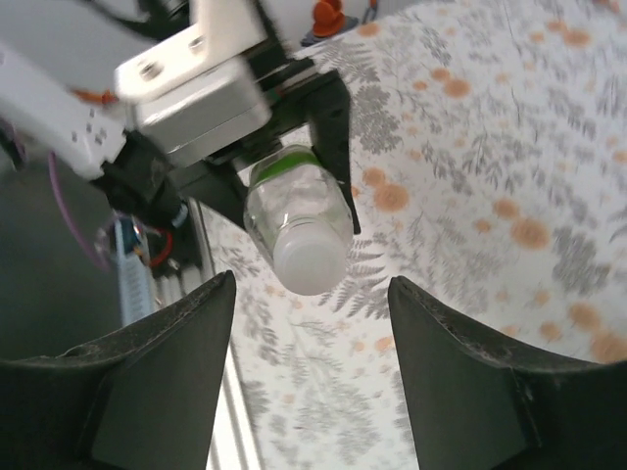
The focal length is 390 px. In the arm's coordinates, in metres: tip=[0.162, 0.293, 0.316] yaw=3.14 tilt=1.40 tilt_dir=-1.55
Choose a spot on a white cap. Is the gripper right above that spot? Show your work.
White cap: pixel (309, 262)
Going straight down, the gripper lands at: (362, 394)
Error right in the image: about -0.003 m
Error up in the image: about 0.016 m
Image right, in the arm's axes = (cos(yaw), sin(yaw)) = (cos(3.14), sin(3.14)) = (-1.000, 0.002)
Image up, in the arm's axes = (-sin(yaw), cos(yaw)) = (-0.002, -1.000)
Move = error right * image right + error up * image up = -0.003 * (-1.000, 0.002) + 0.016 * (-0.002, -1.000) = (0.003, -0.016) m
Goal = tip + move = (0.162, 0.293) + (0.003, -0.016) = (0.165, 0.277) m
Length of the move = sqrt(0.003^2 + (-0.016)^2) = 0.016 m
Lined up (within 0.02 m)? 0.016 < 0.02, so yes
